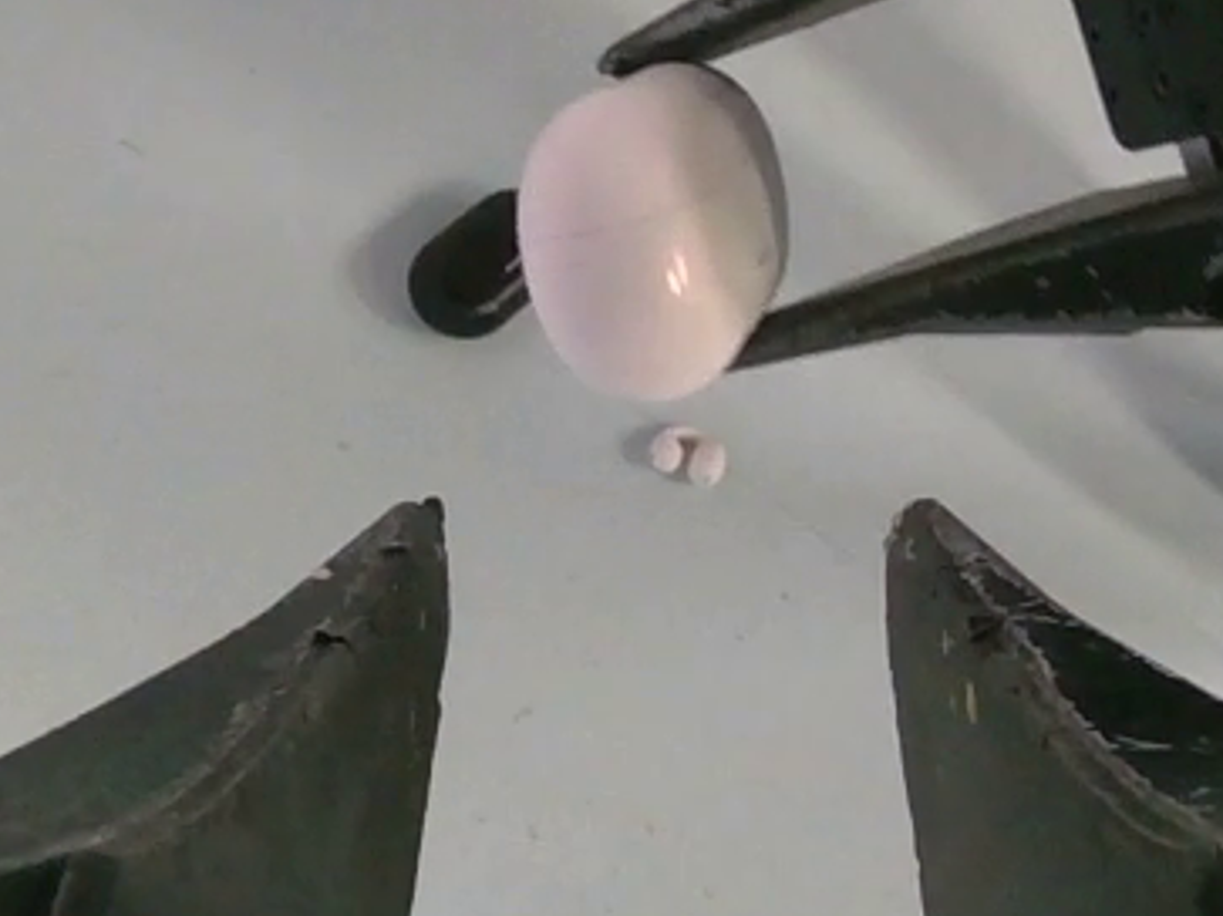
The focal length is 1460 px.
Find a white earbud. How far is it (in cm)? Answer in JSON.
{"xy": [651, 193], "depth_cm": 17.2}
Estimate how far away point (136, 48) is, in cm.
51.8
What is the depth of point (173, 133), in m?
0.51
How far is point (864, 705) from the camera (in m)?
0.53
